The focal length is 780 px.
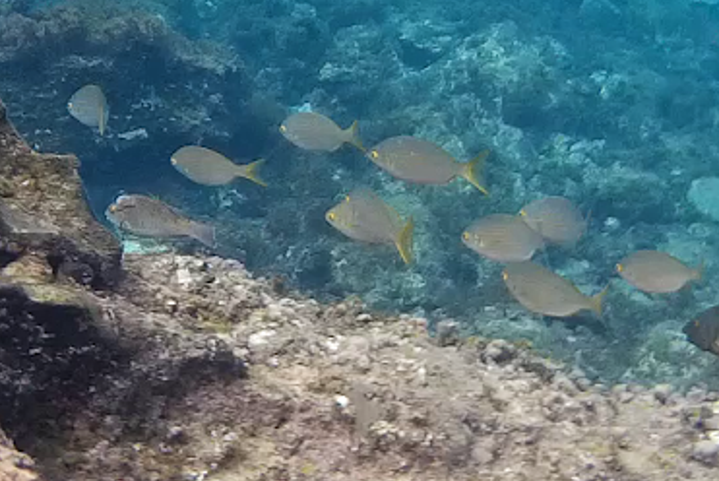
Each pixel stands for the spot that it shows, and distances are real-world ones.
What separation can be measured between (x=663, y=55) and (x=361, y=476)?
16616 millimetres

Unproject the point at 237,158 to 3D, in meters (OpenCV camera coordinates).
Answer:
(-1.73, -1.18, 11.41)

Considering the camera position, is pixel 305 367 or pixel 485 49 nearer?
pixel 305 367

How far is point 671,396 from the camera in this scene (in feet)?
11.5

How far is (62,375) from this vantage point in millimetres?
2437

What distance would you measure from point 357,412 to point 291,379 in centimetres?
30

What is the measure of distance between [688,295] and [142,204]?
7321 millimetres

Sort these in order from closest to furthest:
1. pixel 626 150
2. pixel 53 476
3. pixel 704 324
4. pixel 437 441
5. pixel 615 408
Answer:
pixel 53 476 → pixel 437 441 → pixel 615 408 → pixel 704 324 → pixel 626 150

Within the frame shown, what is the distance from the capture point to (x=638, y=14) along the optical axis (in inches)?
717

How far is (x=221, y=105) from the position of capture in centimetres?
1114

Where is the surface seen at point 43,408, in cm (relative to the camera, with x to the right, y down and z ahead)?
(-93, 50, 240)

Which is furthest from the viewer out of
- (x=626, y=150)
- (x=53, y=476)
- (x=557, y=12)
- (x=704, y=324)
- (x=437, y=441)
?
(x=557, y=12)

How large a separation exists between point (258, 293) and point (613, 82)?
12746 millimetres

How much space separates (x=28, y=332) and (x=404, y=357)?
145cm

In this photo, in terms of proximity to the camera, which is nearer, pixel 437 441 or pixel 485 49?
pixel 437 441

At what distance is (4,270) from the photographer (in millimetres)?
2514

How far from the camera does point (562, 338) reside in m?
8.76

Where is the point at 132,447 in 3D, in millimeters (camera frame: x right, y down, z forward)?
(-693, 635, 2475)

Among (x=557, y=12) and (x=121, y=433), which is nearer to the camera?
(x=121, y=433)

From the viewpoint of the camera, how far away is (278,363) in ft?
9.95

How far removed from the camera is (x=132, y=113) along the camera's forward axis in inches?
409

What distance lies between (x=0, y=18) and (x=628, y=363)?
29.0 feet

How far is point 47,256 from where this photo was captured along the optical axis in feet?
8.96
